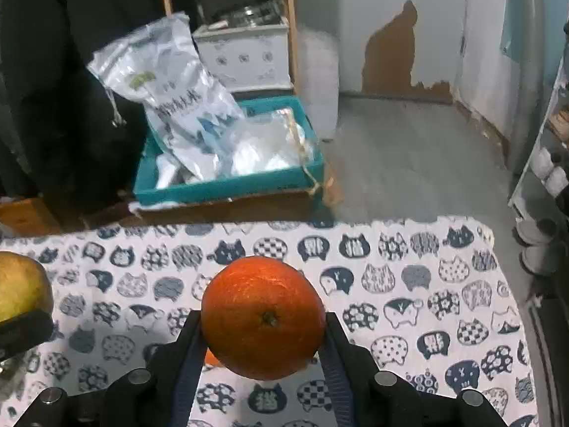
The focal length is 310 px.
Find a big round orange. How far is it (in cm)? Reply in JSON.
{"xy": [263, 317], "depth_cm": 9.3}
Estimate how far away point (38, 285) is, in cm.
13.3
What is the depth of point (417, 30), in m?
1.117
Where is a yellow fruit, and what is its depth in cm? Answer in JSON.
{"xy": [0, 286], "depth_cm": 11.4}
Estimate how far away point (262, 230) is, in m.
0.390
